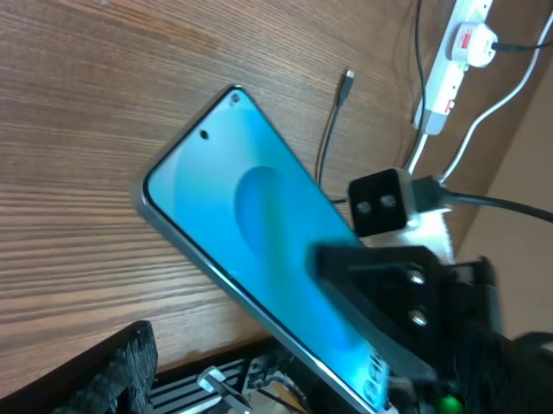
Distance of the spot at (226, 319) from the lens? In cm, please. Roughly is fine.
approximately 46 cm
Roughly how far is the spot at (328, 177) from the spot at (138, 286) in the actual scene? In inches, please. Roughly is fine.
approximately 10 in
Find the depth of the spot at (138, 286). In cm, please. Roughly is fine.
approximately 37 cm
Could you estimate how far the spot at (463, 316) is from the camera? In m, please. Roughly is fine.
approximately 0.19 m
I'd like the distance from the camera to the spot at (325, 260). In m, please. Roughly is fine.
approximately 0.16 m
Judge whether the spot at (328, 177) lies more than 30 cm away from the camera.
yes
